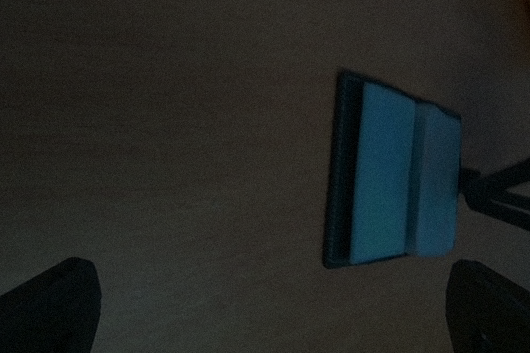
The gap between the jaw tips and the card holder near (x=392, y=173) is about 172 mm.
